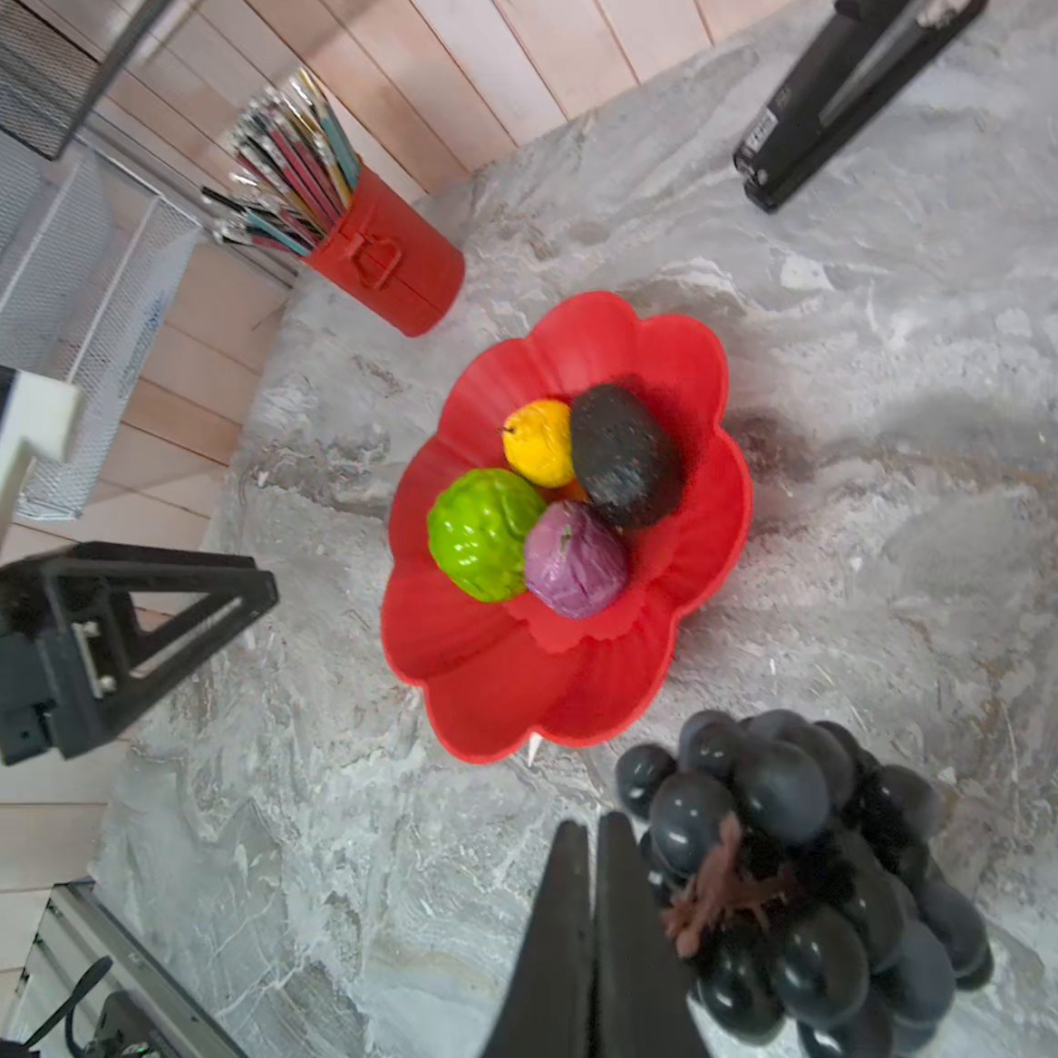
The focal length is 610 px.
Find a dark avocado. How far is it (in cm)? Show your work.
Position in the image: (621, 448)
Opposite edges: (589, 390), (656, 521)
Apparent size = √((656 − 589)² + (521 − 390)²) = 147 px
True size ≈ 8.0 cm
Distance from the camera = focal length × true size ÷ apparent size = 610 × 8.0 ÷ 147 = 33.2 cm
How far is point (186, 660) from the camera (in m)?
0.254
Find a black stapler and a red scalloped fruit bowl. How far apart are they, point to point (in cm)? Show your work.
Black stapler: pixel (881, 40), depth ≈ 32.7 cm
Red scalloped fruit bowl: pixel (519, 670), depth ≈ 35.2 cm
Offset in the image plane ≈ 38.0 cm
Depth offset = 35.2 − 32.7 = 2.5 cm
Total distance = √(offset in the image plane² + depth offset²) = √(38.0² + 2.5²) = 38.1 cm
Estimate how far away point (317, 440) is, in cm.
62.6
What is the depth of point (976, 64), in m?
0.324
